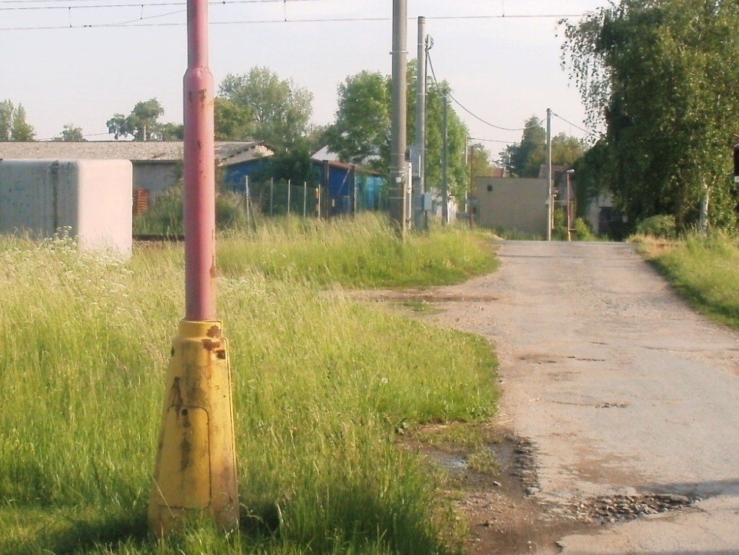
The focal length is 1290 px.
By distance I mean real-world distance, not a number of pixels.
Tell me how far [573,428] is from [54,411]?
365 cm

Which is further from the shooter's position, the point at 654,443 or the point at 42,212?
the point at 42,212

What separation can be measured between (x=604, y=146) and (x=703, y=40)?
5890 millimetres

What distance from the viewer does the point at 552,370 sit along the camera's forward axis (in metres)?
12.1

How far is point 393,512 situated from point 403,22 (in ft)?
64.6

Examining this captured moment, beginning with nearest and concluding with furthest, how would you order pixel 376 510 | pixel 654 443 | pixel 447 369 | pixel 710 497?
pixel 376 510 → pixel 710 497 → pixel 654 443 → pixel 447 369

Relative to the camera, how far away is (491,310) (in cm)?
1734

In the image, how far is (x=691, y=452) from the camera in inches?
334

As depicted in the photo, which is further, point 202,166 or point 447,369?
point 447,369

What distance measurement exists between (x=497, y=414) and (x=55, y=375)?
10.8ft

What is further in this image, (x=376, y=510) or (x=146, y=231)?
(x=146, y=231)

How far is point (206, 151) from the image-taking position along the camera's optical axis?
5838mm

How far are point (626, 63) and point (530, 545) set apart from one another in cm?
3476

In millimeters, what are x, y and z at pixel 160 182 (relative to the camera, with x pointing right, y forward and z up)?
(-10728, 65277, 4886)

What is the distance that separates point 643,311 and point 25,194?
1318 cm

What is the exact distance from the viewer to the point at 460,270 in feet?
74.3

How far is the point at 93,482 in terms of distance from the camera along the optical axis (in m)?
6.75

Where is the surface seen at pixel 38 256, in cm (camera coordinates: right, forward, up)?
(-316, 1209, 20)

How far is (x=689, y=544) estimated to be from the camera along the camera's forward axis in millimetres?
6310

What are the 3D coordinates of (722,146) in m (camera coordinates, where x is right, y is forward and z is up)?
(10.40, 39.05, 3.89)

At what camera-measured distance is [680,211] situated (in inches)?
1557

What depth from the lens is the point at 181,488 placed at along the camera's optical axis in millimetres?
5518

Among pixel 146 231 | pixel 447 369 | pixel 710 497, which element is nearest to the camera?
pixel 710 497
